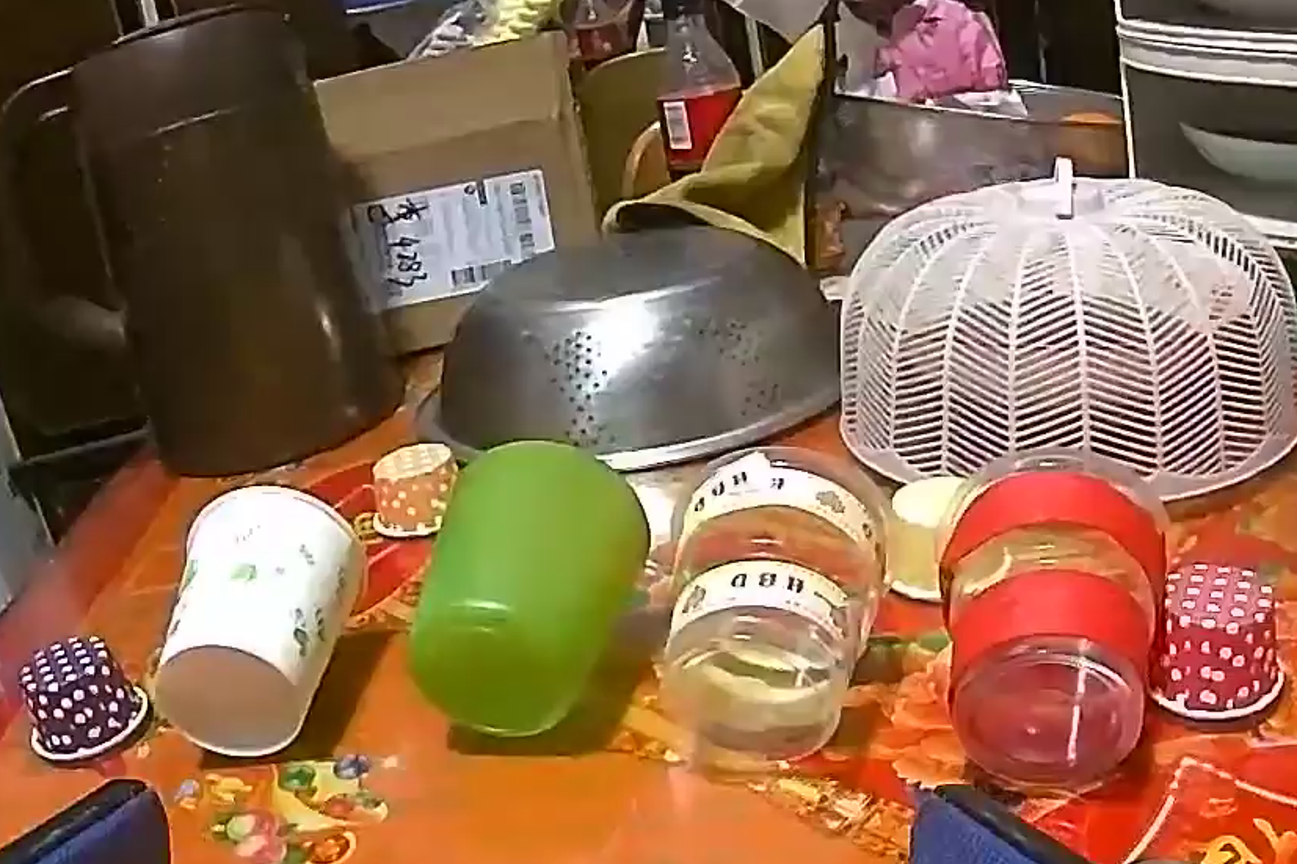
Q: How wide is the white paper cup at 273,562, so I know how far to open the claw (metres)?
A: about 0.055 metres
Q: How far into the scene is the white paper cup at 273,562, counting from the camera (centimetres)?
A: about 38.4 centimetres
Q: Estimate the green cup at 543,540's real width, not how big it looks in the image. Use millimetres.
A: about 61 millimetres
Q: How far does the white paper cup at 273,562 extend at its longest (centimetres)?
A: about 9.5 centimetres
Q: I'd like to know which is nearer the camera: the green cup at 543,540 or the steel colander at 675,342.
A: the green cup
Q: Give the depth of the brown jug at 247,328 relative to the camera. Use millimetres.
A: about 616 millimetres
